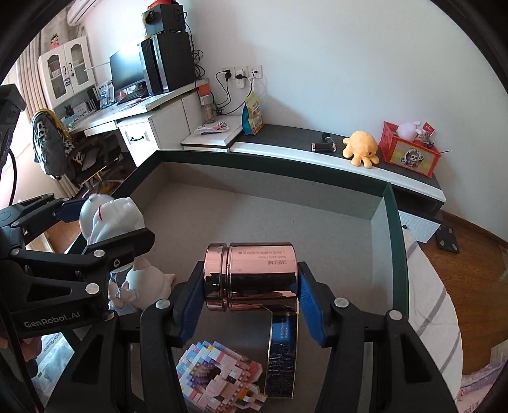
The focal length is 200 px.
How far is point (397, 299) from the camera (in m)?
0.094
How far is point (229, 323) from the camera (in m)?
0.138
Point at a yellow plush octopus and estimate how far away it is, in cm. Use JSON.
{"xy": [362, 145], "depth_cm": 74.0}
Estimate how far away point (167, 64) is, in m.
0.725
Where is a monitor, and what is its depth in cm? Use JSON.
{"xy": [131, 76], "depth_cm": 95.0}
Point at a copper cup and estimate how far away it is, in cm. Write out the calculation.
Position in the image: (244, 275)
Edge pixels: (204, 277), (297, 276)
Size in pixels = √((297 − 204)² + (277 − 276)²) = 93 px
Actual size ≈ 5.0 cm
Depth = focal length × actual size / size in pixels = 200 × 5.0 / 93 = 10.8 cm
